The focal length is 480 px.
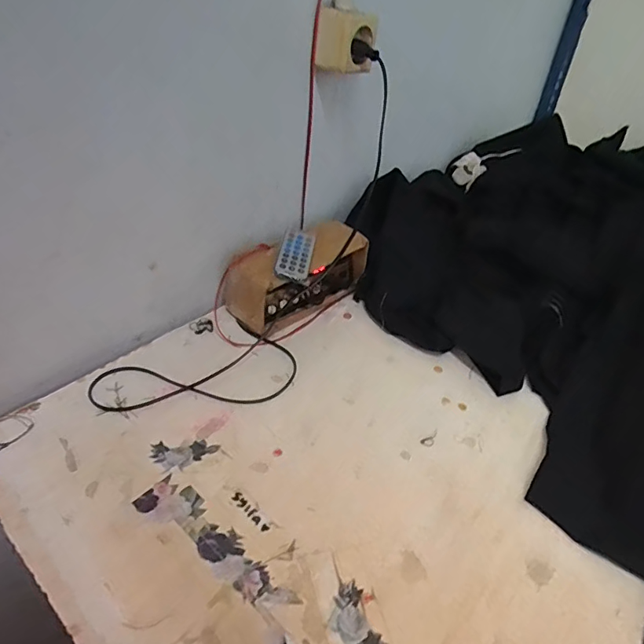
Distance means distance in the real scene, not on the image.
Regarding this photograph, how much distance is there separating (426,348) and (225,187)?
0.300 meters

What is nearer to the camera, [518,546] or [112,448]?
[518,546]

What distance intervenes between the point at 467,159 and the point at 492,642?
73.9 centimetres

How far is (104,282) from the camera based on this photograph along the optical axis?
49.9 centimetres

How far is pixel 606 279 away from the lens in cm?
59.2

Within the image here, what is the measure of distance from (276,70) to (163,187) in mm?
163

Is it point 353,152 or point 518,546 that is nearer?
point 518,546

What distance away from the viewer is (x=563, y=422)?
0.502 meters

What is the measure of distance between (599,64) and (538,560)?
103.3 centimetres

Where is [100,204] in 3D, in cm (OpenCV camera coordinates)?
(-18.2, -9.7, 39.9)

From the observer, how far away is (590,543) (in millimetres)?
417

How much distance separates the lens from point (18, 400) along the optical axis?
484 millimetres

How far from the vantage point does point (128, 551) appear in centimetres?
38.8

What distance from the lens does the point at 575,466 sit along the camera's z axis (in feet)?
1.507

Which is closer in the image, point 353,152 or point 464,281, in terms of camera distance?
point 464,281

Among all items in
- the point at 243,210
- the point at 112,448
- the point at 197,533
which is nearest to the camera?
the point at 197,533

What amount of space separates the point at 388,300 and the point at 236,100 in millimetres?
300

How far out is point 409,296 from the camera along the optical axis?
24.22 inches

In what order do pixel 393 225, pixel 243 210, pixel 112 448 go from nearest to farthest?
pixel 112 448 → pixel 243 210 → pixel 393 225

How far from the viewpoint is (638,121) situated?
1.061 m

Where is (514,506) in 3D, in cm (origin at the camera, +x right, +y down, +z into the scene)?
(17.6, 16.9, 44.3)

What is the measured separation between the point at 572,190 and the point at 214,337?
1.928ft

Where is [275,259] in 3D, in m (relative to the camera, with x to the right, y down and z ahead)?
(-0.055, -0.074, 0.573)
